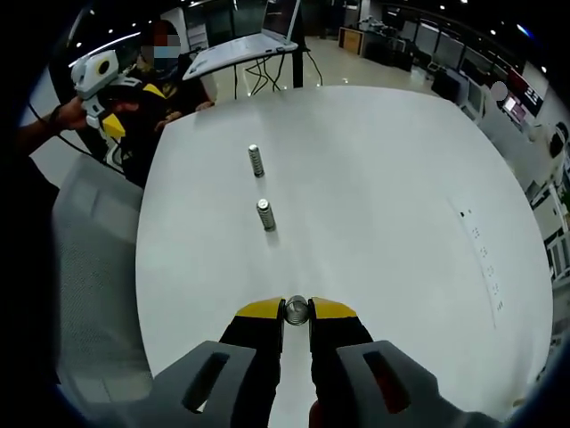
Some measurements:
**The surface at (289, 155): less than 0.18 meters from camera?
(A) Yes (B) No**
B

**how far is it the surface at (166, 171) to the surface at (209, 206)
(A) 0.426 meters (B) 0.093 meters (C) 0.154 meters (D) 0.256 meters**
C

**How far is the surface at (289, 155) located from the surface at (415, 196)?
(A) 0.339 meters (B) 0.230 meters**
B

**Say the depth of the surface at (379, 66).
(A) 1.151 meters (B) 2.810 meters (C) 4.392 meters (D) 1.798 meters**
B

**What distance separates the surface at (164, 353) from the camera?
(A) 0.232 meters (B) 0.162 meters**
B

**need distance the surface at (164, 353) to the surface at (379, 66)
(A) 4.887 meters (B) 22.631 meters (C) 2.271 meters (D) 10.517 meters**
A

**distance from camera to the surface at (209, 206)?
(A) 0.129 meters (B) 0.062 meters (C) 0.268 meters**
C

